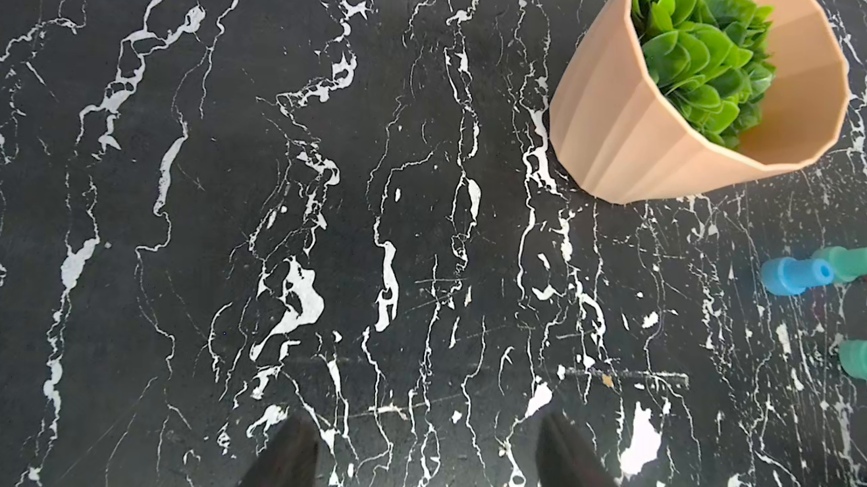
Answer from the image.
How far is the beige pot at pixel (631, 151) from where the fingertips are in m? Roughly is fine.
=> 0.20 m
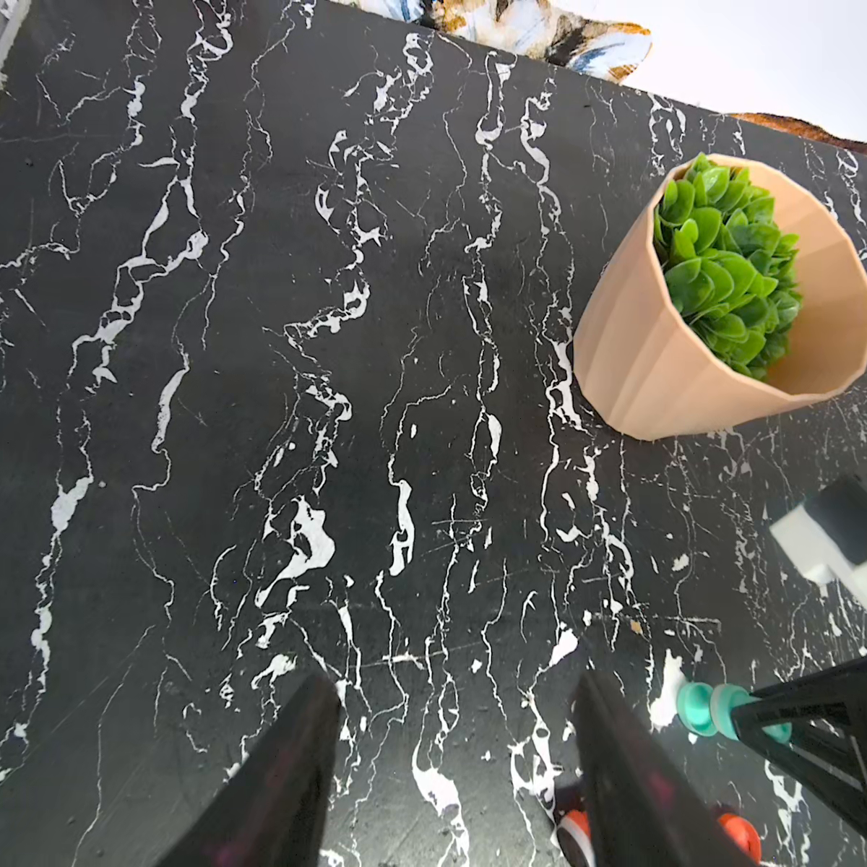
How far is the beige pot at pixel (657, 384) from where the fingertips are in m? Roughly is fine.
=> 0.21 m
